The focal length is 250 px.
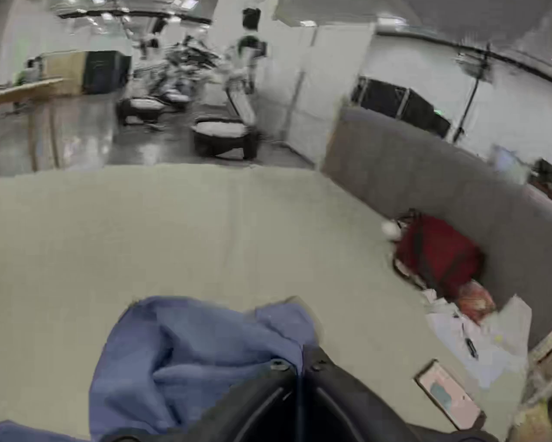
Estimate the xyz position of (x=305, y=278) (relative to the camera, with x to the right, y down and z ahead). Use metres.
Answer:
(0.058, 0.113, 0.472)

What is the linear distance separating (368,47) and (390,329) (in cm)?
267.3

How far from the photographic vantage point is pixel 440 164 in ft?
2.099

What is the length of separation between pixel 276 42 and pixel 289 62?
25.86 inches

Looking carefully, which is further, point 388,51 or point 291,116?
point 388,51

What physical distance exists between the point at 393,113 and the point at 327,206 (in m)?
3.556

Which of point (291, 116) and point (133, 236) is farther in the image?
point (291, 116)

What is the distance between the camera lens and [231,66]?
1904 mm

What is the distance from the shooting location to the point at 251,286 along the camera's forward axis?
0.422m

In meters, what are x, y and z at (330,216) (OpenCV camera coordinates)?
(0.166, -0.015, 0.738)

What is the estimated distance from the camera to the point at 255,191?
2.558ft

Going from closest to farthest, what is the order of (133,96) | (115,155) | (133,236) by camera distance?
(133,236) < (115,155) < (133,96)

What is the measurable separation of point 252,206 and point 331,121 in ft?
7.336

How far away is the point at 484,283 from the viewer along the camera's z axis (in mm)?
511

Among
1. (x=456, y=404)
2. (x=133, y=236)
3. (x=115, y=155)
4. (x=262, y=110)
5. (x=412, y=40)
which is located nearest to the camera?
(x=456, y=404)

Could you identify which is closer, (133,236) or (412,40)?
(133,236)

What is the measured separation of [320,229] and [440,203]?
392 mm

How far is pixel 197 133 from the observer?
2.201m

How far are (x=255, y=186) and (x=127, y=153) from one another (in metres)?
1.999

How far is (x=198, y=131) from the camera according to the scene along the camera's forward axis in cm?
219.0

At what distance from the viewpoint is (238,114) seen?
2322mm

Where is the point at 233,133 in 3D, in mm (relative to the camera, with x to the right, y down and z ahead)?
(-409, -828, 2237)

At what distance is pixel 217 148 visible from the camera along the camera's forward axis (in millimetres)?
2264
